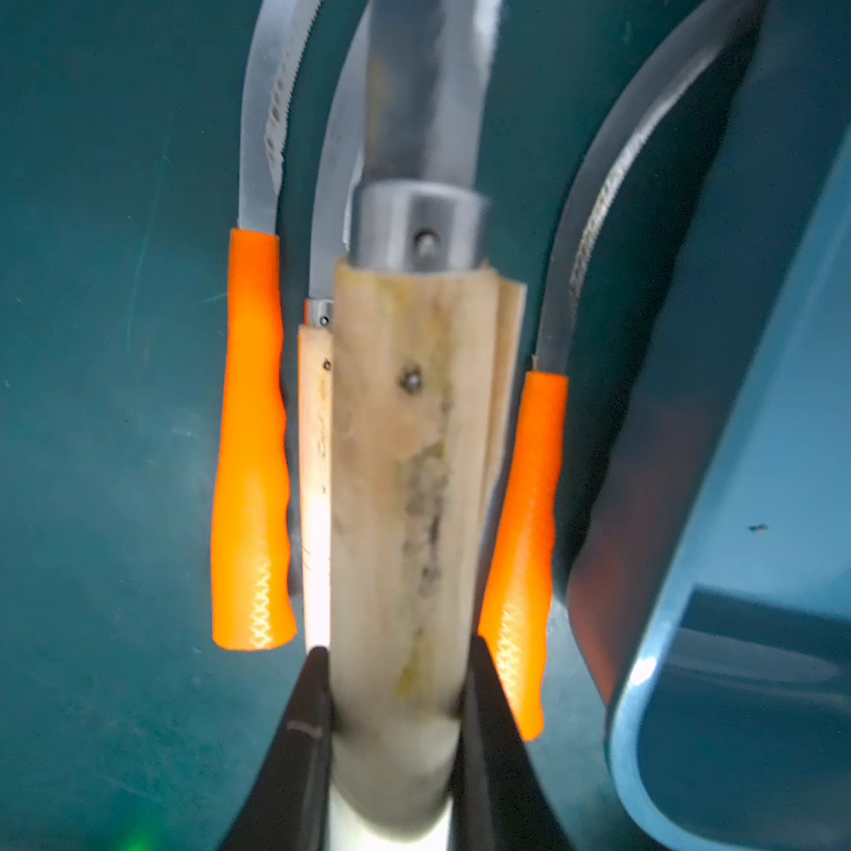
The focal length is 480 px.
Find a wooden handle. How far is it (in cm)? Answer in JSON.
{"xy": [313, 338], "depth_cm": 15.8}
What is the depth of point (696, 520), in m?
0.114
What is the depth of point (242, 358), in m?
0.165
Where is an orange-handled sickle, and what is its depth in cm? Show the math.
Location: (252, 551)
Edges: (241, 229), (255, 650)
Size in pixels = √((255 - 241)² + (650 - 229)²) = 421 px
True size ≈ 14.3 cm
Depth = focal length × true size / size in pixels = 480 × 14.3 / 421 = 16.3 cm
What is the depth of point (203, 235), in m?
0.165
